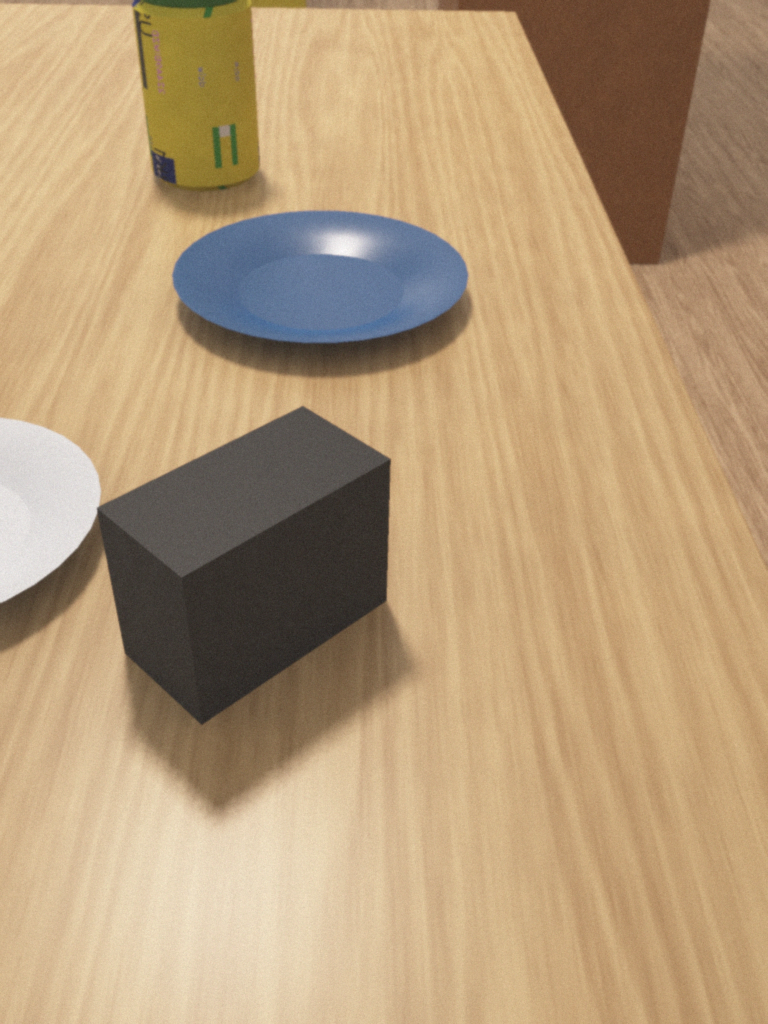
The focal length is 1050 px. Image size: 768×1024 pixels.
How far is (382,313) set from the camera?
2.134ft

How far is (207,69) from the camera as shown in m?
0.746

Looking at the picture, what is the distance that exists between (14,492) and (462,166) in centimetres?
50.7

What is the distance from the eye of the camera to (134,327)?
2.096ft

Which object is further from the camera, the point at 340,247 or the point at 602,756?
the point at 340,247

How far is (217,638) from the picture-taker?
15.05 inches

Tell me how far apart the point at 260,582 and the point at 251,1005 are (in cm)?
14.1

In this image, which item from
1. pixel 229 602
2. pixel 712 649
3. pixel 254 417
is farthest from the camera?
pixel 254 417

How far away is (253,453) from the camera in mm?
409

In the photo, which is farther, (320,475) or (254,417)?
(254,417)

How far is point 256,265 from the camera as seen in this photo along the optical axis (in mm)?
697

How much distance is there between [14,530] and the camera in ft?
1.579

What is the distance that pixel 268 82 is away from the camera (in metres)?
1.020

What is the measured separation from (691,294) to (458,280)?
1566 mm

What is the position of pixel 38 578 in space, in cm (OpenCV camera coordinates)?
(-14.3, 2.8, 43.6)

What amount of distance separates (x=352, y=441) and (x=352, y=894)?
0.169 metres

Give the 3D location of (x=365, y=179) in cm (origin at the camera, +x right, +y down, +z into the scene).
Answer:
(-1.5, -26.3, 83.1)
